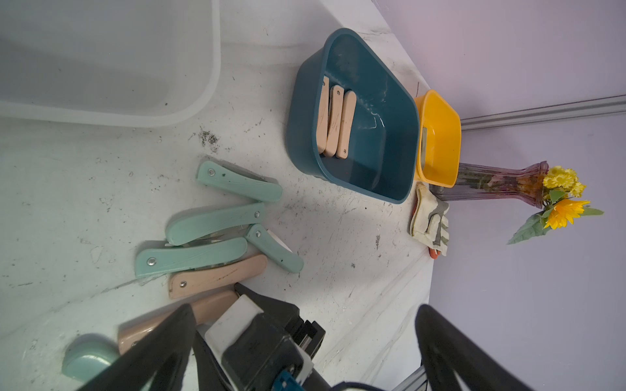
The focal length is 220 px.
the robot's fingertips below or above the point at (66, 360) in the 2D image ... Above.
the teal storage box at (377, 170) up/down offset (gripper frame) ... 6.2 centimetres down.
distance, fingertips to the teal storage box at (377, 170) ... 35.3 centimetres.
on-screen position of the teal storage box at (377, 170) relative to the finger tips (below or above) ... Above.
